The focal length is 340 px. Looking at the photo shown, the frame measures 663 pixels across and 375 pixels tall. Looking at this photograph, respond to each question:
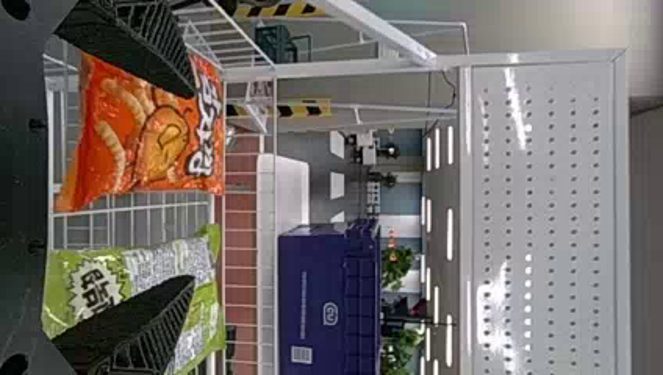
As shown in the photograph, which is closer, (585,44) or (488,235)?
(488,235)

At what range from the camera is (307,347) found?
3.606 feet

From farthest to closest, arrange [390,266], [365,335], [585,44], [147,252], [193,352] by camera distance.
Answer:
[390,266] → [585,44] → [365,335] → [193,352] → [147,252]

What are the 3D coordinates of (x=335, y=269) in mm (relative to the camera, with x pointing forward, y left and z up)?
(1070, -12, -263)

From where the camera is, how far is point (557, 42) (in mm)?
1868

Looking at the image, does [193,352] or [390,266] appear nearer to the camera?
[193,352]

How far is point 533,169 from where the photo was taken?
0.417 meters

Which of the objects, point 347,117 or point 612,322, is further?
point 347,117

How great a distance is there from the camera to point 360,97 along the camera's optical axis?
84.48 inches

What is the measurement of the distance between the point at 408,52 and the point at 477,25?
6.206ft

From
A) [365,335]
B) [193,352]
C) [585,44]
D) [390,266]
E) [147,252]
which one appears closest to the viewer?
[147,252]

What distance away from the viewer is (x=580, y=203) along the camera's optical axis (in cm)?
40.8

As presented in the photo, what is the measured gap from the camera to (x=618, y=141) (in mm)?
401

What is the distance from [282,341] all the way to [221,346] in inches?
30.07

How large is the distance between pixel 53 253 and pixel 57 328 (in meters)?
0.053

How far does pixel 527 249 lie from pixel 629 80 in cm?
205.0

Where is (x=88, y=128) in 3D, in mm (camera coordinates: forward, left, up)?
(238, 173, 41)

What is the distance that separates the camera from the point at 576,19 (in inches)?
72.89

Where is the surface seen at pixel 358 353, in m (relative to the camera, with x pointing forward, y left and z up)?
(1.047, -0.084, -0.522)

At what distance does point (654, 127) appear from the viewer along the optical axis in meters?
1.948

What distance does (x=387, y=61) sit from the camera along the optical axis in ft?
1.453

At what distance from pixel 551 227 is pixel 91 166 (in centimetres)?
48.0

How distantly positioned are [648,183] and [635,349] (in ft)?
3.412
